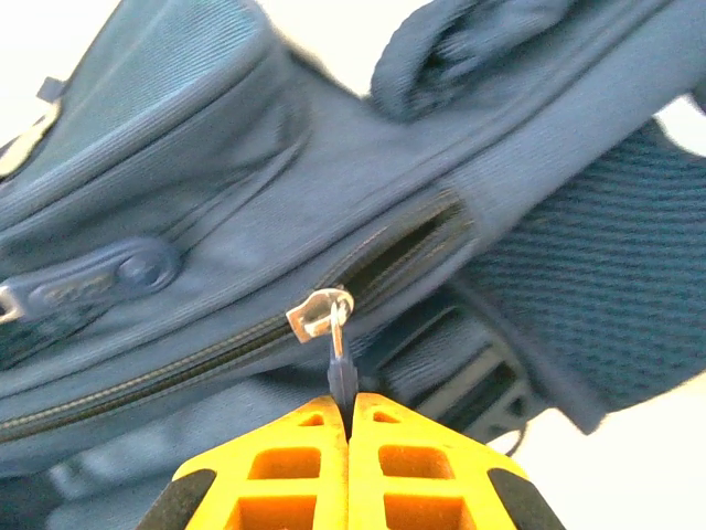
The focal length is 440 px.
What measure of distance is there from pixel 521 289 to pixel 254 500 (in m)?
0.07

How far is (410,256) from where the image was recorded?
3.90 inches

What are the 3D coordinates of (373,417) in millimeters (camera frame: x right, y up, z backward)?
(4, -29, -82)

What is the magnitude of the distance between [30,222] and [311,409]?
76mm

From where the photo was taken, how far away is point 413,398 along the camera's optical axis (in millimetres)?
98

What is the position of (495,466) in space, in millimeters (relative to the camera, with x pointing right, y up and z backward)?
(22, -30, -64)

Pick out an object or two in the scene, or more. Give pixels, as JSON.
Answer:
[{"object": "student bag", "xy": [164, 122]}]

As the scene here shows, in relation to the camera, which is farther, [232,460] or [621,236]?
[621,236]

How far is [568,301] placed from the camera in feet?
0.33

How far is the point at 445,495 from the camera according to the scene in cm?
5.9

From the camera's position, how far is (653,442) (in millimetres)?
160

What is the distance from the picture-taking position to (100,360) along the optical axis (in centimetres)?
10.6

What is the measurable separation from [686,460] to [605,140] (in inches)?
5.05

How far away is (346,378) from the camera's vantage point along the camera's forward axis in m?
0.09

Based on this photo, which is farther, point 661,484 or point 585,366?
point 661,484

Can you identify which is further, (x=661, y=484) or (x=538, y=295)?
(x=661, y=484)

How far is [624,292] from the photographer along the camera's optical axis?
0.314 feet

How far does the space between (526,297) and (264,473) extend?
2.73 inches
